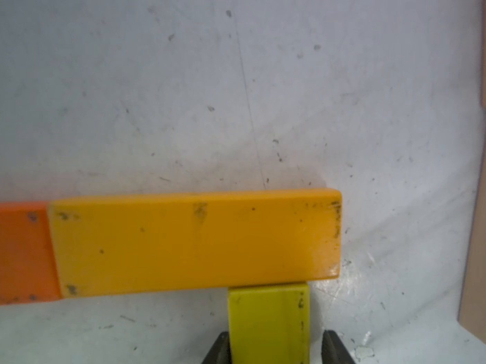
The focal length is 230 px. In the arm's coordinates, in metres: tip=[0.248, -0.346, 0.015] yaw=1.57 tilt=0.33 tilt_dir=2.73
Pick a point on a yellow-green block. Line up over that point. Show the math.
Yellow-green block: at (268, 341)
Going straight down, the gripper lands at: (271, 340)
Gap right in the picture ≈ -0.003 m
Gap up in the picture ≈ 0.009 m
Picture right, in the arm's axes = (cos(yaw), sin(yaw)) = (cos(1.57), sin(1.57)) = (0.001, 1.000)
Picture up, in the arm's axes = (-sin(yaw), cos(yaw)) = (-1.000, 0.001)
Move = gap right × picture right + gap up × picture up = -0.003 × (0.001, 1.000) + 0.009 × (-1.000, 0.001) = (-0.009, -0.003) m
Target = tip + move = (0.248, -0.346) + (-0.009, -0.003) = (0.239, -0.349) m
Distance to move = √((-0.009)² + (-0.003)²) = 0.009 m
Lined up already (within 0.02 m)? 0.009 < 0.02, so yes
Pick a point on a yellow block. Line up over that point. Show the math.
Yellow block: at (194, 240)
Going straight down, the gripper lands at: (271, 340)
Gap right in the picture ≈ -0.026 m
Gap up in the picture ≈ 0.044 m
Picture right, in the arm's axes = (cos(yaw), sin(yaw)) = (cos(1.57), sin(1.57)) = (0.001, 1.000)
Picture up, in the arm's axes = (-sin(yaw), cos(yaw)) = (-1.000, 0.001)
Move = gap right × picture right + gap up × picture up = -0.026 × (0.001, 1.000) + 0.044 × (-1.000, 0.001) = (-0.044, -0.026) m
Target = tip + move = (0.248, -0.346) + (-0.044, -0.026) = (0.204, -0.372) m
Distance to move = √((-0.044)² + (-0.026)²) = 0.051 m
Lined up already (within 0.02 m)? 0.051 ≥ 0.02, so no
